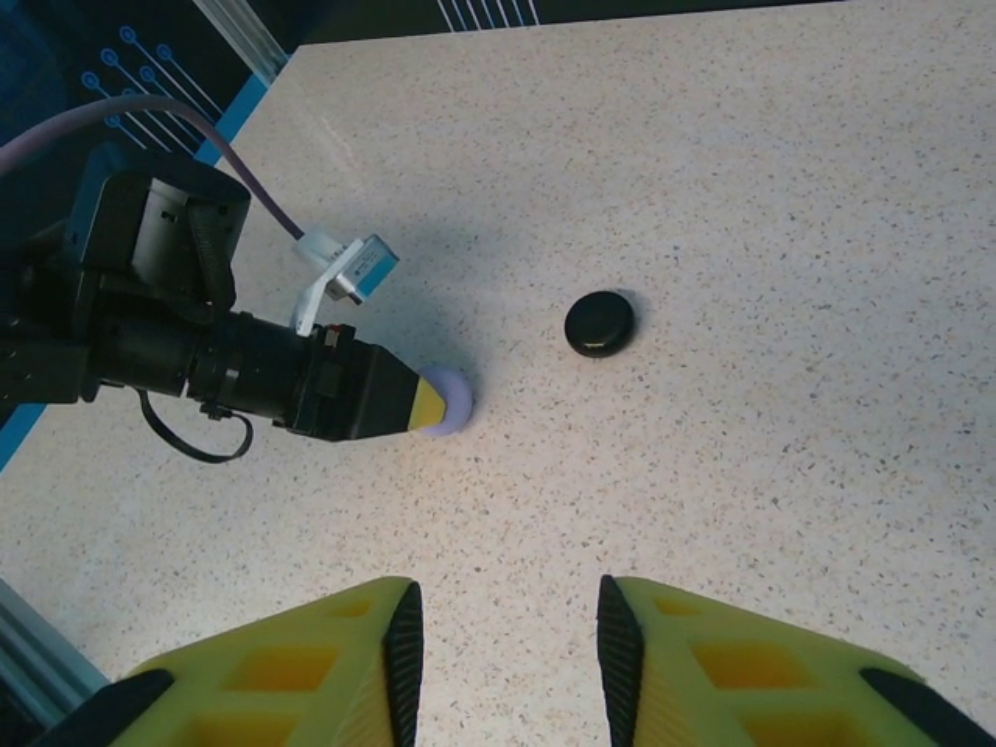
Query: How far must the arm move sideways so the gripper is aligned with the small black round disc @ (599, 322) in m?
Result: Right 0.064 m
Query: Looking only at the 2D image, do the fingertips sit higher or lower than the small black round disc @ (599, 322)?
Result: Lower
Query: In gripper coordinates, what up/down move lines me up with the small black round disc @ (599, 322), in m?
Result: Down 0.076 m
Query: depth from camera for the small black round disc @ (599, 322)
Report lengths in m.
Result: 0.412 m
